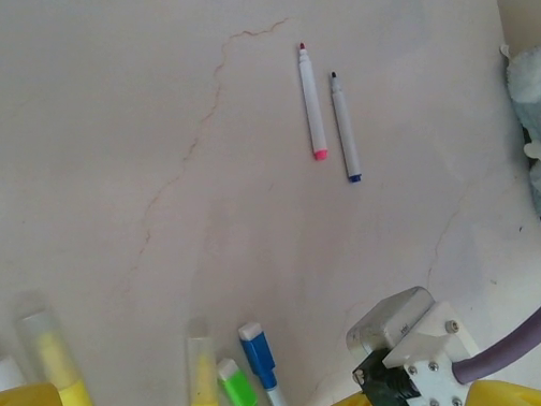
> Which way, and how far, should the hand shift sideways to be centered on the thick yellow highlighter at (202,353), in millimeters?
The TCP must translate sideways to align with the thick yellow highlighter at (202,353), by 32mm left.
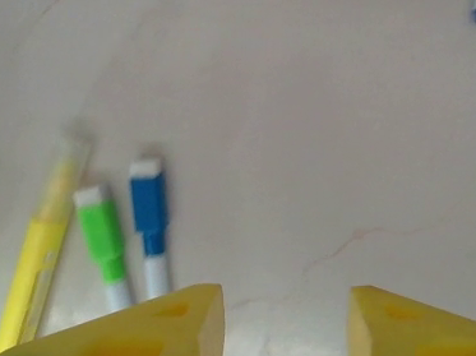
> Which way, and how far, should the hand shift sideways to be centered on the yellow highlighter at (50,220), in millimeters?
The TCP must translate sideways to align with the yellow highlighter at (50,220), by 98mm left.
